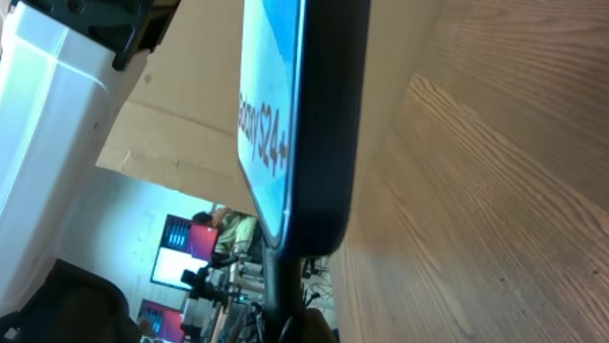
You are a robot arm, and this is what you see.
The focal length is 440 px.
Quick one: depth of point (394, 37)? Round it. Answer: about 75 cm
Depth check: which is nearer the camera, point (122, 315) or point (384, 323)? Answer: point (122, 315)
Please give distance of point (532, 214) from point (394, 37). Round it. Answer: about 46 cm
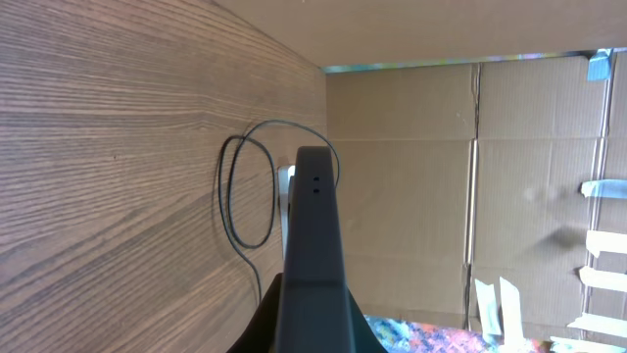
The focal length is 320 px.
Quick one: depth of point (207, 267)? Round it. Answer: about 44 cm
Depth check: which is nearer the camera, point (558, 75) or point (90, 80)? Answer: point (90, 80)
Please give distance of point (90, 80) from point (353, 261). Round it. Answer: about 96 cm
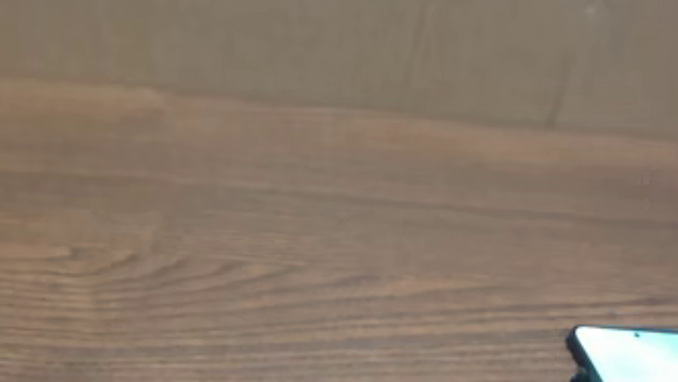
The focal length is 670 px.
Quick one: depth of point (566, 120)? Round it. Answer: about 68 cm
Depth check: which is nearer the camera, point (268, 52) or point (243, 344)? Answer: point (243, 344)
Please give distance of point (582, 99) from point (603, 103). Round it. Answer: about 2 cm
